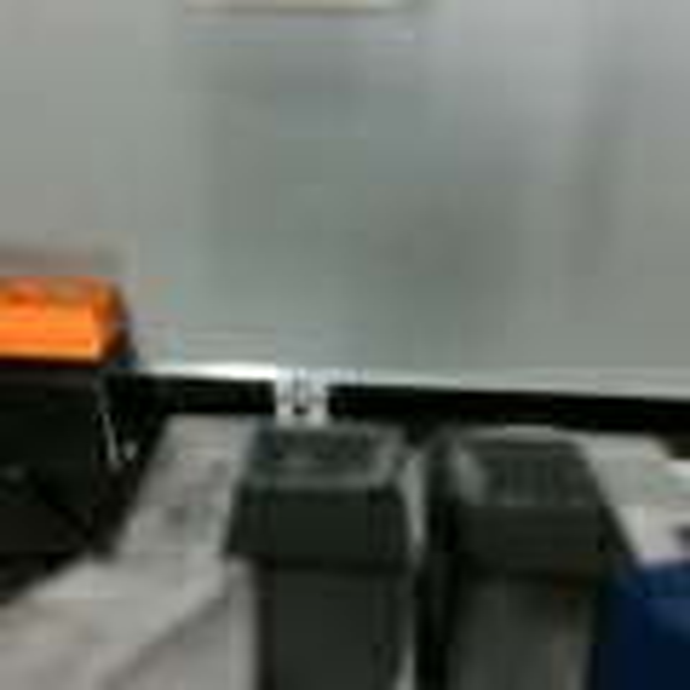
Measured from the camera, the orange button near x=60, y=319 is 22.0 cm away.
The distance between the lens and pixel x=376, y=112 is 20.3 cm.
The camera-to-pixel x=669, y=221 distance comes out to 21.2 cm.
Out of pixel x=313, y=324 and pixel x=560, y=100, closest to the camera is pixel x=560, y=100.
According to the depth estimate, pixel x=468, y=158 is 20.7 cm from the camera.
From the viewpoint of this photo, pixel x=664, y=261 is 21.7 cm away.
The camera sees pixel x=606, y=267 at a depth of 21.9 cm.
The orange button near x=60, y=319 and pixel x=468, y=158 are 10.9 cm apart.
